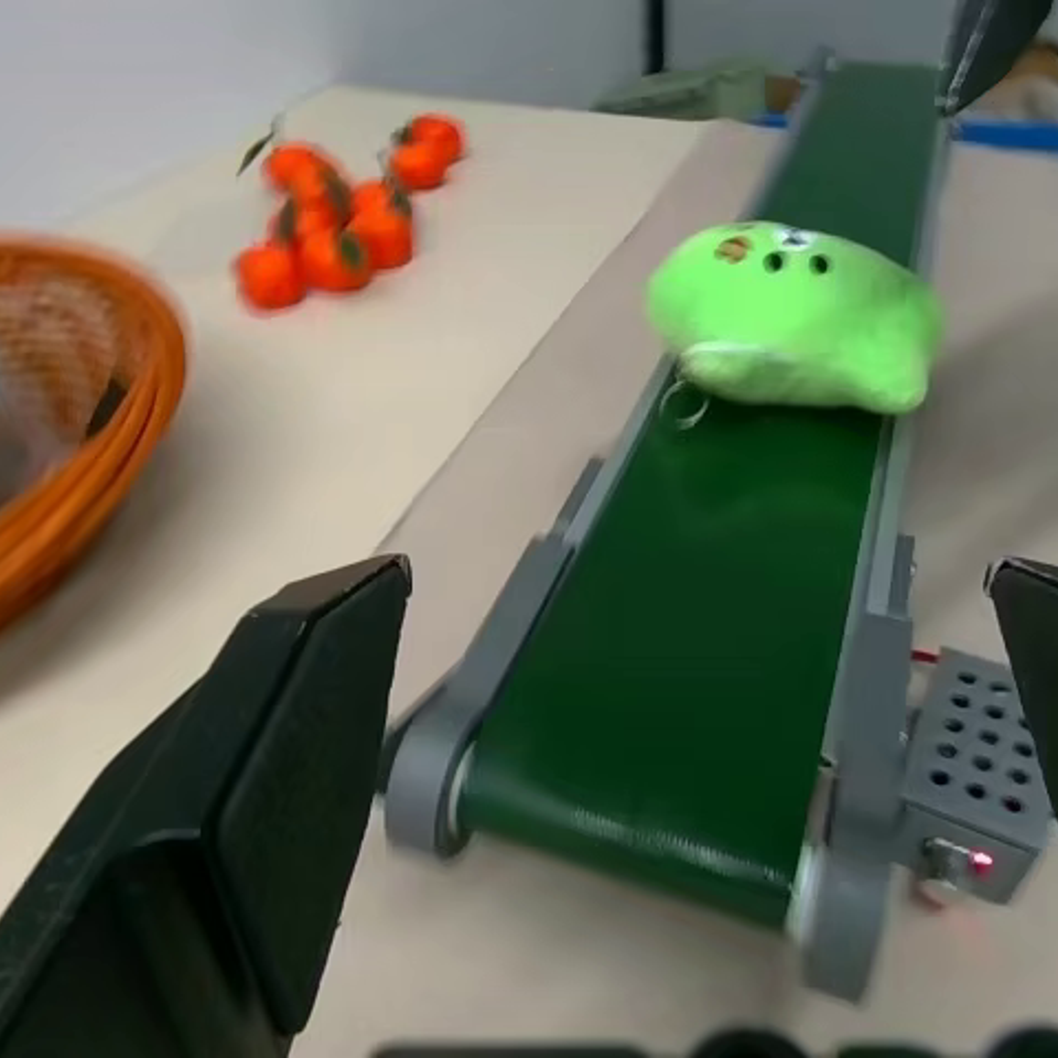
Q: camera to the toy at x=794, y=318 distance pls
1. 27.4cm 2. 13.9cm 3. 7.0cm 4. 3.6cm
A: 1.
Q: The toy at x=794, y=318, length end to end?
1. 9.7cm 2. 16.6cm
A: 1.
Q: Please report the distance between the lens and the belt at x=688, y=664.
1. 22.3cm 2. 11.3cm
A: 1.
Q: Edge to edge, how wide is the toy at x=794, y=318?
1. 8.5cm 2. 5.8cm
A: 2.
